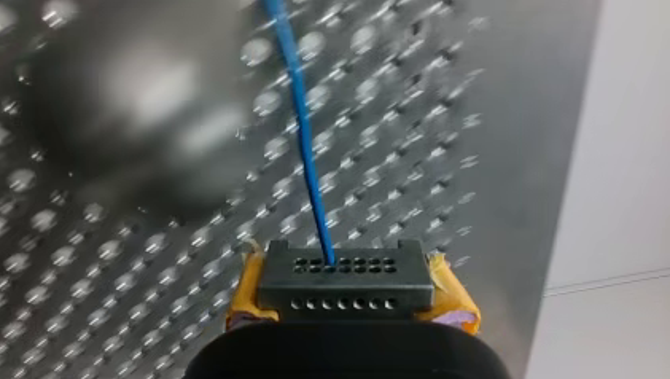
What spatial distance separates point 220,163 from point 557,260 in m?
1.21

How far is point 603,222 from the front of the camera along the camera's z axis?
117.1cm

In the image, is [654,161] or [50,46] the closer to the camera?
[50,46]

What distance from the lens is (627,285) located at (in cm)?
124.6

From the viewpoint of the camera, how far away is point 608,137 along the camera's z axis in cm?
104.8

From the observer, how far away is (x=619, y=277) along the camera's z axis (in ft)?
4.18

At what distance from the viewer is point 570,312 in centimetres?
118.8

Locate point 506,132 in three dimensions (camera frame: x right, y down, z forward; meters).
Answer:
(0.074, -0.024, 0.208)

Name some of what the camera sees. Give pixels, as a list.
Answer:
- blue cable [304,134]

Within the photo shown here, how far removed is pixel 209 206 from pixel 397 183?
0.08 meters

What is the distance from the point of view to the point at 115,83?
17.4 centimetres

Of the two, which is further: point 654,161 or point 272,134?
point 654,161

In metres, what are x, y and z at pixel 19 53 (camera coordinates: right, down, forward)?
(-0.107, -0.046, 0.164)

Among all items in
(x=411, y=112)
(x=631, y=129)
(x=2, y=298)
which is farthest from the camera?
(x=631, y=129)

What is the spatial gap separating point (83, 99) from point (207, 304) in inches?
4.46

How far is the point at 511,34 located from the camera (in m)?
0.18

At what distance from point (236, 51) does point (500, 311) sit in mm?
201

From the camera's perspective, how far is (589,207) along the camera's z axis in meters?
1.14
